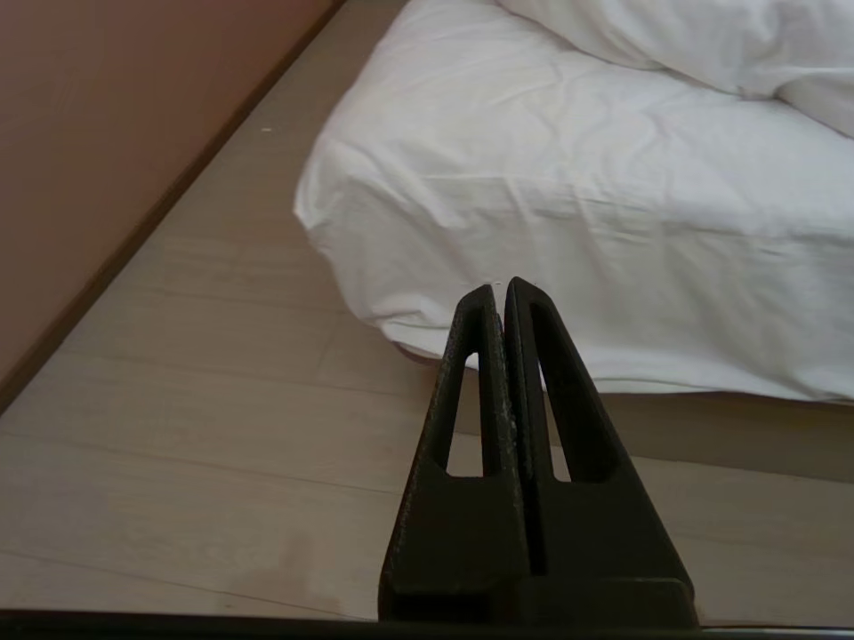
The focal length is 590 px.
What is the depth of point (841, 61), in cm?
57.7
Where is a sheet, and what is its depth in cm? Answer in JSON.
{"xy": [759, 263], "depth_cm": 59.8}
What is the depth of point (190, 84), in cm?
157.2
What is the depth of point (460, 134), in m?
0.644
